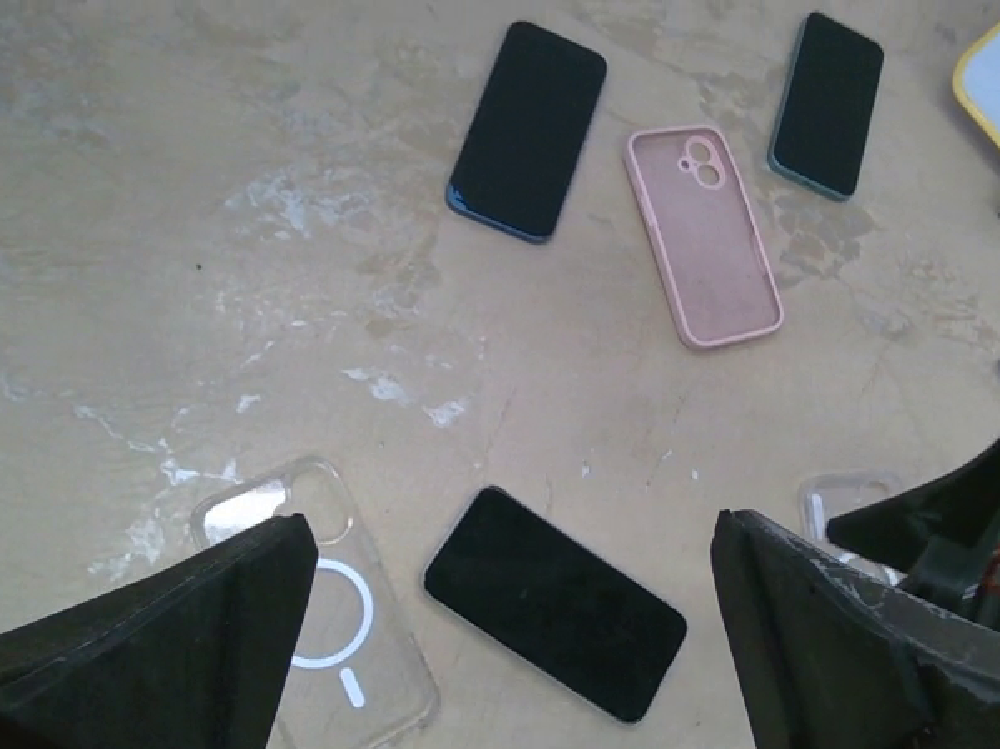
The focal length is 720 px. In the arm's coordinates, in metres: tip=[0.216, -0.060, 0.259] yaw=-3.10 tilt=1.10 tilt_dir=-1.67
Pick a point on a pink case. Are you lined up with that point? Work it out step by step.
Pink case: at (706, 242)
Going straight down, the gripper lands at: (413, 563)
Gap right in the image ≈ 0.182 m
Gap up in the image ≈ 0.210 m
Image right, in the arm's axes = (cos(yaw), sin(yaw)) = (cos(-3.10), sin(-3.10)) = (-0.999, -0.042)
Image up, in the arm's axes = (-sin(yaw), cos(yaw)) = (0.042, -0.999)
Move = gap right * image right + gap up * image up = 0.182 * (-0.999, -0.042) + 0.210 * (0.042, -0.999) = (-0.173, -0.217) m
Target = tip + move = (0.216, -0.060) + (-0.173, -0.217) = (0.043, -0.277) m
Length of the move = sqrt((-0.173)^2 + (-0.217)^2) = 0.278 m
Lined up (within 0.02 m)? 0.278 >= 0.02, so no
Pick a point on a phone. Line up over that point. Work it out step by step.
Phone: at (544, 598)
Going straight down, the gripper lands at: (413, 563)
Gap right in the image ≈ 0.071 m
Gap up in the image ≈ -0.019 m
Image right, in the arm's axes = (cos(yaw), sin(yaw)) = (cos(-3.10), sin(-3.10)) = (-0.999, -0.042)
Image up, in the arm's axes = (-sin(yaw), cos(yaw)) = (0.042, -0.999)
Move = gap right * image right + gap up * image up = 0.071 * (-0.999, -0.042) + (-0.019) * (0.042, -0.999) = (-0.072, 0.016) m
Target = tip + move = (0.216, -0.060) + (-0.072, 0.016) = (0.144, -0.044) m
Length of the move = sqrt((-0.072)^2 + 0.016^2) = 0.074 m
Lined up already (within 0.02 m)? 0.074 >= 0.02, so no
